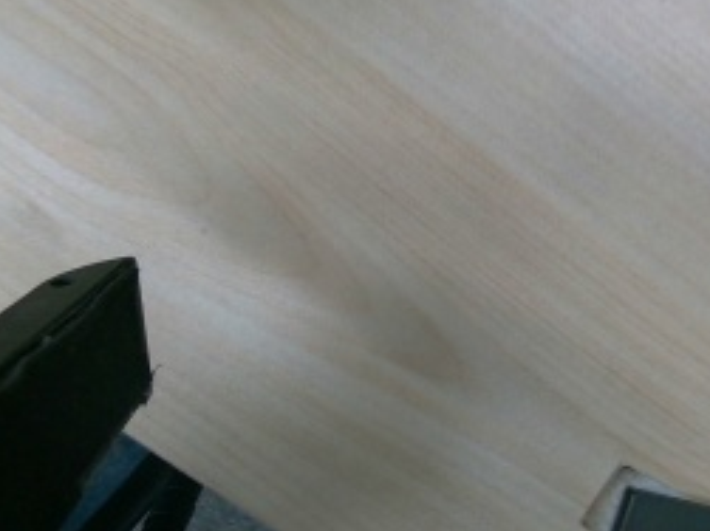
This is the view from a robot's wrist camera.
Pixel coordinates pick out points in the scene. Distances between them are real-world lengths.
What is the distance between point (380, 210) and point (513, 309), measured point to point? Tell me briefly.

Straight-line distance, point (380, 210) to point (513, 309): 4.1 centimeters.

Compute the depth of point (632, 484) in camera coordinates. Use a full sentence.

Point (632, 484) has a depth from the camera of 15.6 centimeters.

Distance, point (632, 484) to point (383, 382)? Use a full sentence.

Point (632, 484) and point (383, 382) are 7.0 centimeters apart.

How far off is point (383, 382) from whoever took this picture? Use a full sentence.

The depth at point (383, 382) is 15.4 centimeters.

